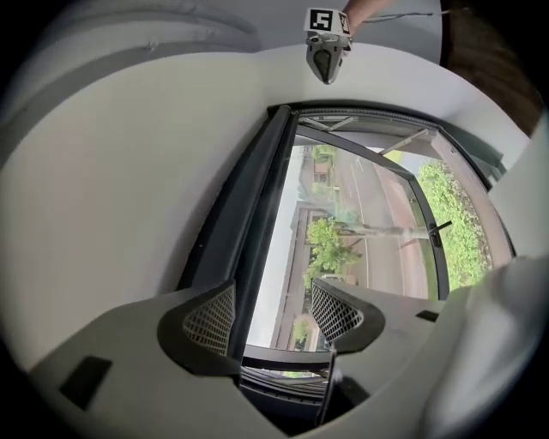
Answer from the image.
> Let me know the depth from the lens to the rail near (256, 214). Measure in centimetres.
approx. 22.1 cm
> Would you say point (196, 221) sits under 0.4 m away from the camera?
yes
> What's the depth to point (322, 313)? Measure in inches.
approx. 2.8 in
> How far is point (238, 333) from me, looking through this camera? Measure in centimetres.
approx. 13.7 cm
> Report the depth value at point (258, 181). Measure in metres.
approx. 0.235 m
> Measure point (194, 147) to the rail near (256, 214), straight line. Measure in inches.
approx. 6.5 in
